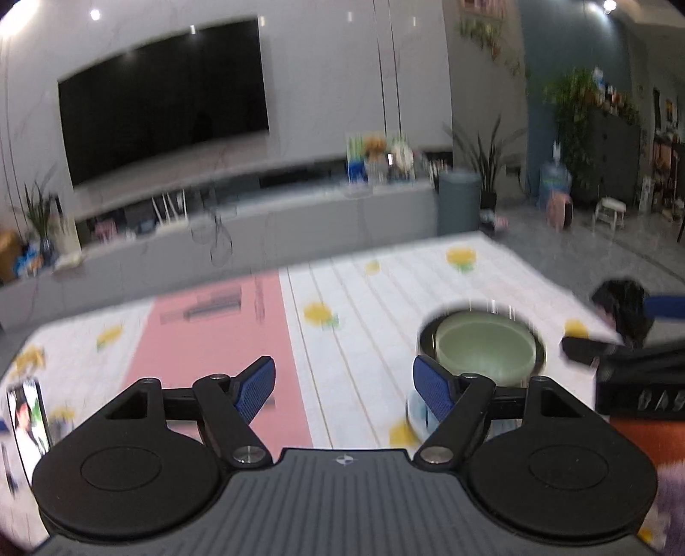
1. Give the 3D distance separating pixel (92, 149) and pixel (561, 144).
About 3.24 metres
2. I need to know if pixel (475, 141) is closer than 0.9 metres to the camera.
Nope
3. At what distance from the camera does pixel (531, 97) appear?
About 1.79 metres
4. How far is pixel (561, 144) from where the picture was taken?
About 1.96 metres
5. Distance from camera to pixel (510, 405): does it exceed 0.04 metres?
Yep
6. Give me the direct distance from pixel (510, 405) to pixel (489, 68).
About 2.38 metres
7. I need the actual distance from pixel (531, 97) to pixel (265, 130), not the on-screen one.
About 1.95 metres
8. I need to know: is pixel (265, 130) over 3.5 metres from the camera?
Nope
